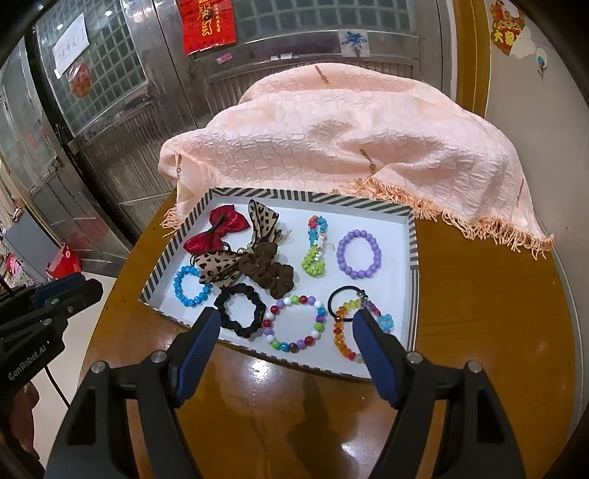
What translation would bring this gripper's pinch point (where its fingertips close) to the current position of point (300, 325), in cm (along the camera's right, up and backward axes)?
(1.6, -4.6, -11.2)

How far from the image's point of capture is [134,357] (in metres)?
0.243

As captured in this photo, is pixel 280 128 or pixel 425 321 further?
pixel 280 128

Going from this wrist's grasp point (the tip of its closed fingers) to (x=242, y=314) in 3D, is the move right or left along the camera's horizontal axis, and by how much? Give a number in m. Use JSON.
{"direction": "left", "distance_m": 0.053}

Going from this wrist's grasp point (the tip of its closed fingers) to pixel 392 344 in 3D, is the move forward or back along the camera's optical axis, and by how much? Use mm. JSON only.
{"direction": "back", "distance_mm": 49}

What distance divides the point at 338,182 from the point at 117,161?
3.380 ft

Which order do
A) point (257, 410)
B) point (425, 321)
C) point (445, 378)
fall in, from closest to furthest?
point (445, 378) < point (257, 410) < point (425, 321)

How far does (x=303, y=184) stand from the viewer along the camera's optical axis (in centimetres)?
39.7

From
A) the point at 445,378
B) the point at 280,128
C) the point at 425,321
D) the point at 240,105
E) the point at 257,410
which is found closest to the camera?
the point at 445,378

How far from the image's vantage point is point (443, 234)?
0.280 meters

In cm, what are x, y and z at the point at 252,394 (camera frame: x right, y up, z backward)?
(-3.4, -15.1, -20.3)

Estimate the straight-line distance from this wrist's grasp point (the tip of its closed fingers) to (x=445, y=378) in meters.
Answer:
0.093

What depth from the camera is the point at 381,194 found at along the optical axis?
0.344 m

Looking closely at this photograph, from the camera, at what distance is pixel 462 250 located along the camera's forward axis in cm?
25.7

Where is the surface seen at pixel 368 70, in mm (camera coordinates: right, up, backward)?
(194, 421, -370)

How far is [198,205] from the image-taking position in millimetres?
352

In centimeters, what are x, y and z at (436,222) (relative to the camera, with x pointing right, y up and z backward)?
(23.9, 4.6, -29.7)

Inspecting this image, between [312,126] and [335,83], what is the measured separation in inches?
8.61

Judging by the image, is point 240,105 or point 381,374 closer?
point 381,374

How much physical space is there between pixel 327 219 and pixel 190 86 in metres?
0.627

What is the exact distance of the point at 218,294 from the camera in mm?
284

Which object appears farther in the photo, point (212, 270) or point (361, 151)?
point (361, 151)

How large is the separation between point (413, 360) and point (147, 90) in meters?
0.920

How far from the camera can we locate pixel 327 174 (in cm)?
38.6

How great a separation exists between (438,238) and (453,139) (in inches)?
6.07

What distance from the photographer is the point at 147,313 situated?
0.944ft

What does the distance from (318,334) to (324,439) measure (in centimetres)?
11.5
